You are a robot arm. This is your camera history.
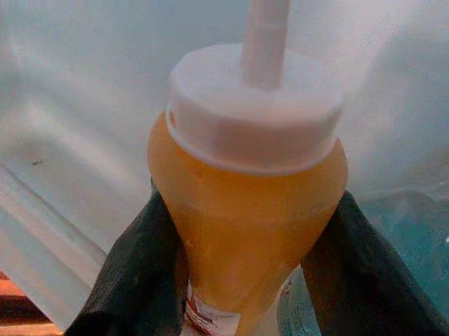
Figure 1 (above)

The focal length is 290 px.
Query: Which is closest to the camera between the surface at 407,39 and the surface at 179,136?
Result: The surface at 179,136, it seems.
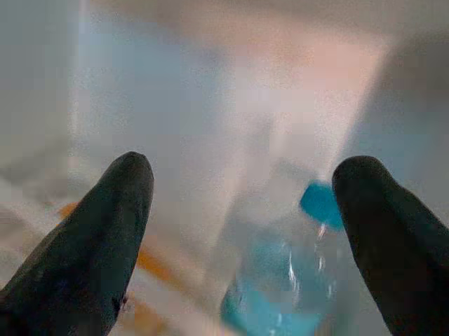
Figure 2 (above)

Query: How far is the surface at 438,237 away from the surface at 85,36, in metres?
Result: Best guess: 0.283 m.
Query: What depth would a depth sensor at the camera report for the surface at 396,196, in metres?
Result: The camera is 0.073 m from the surface at 396,196.
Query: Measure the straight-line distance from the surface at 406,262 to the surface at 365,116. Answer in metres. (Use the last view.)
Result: Somewhere around 0.137 m.
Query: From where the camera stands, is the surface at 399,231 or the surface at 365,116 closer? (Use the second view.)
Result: The surface at 399,231, it seems.
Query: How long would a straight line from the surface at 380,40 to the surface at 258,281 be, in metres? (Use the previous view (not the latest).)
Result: Around 0.094 m.
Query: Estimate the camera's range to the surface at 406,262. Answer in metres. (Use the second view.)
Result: The surface at 406,262 sits about 0.065 m away.
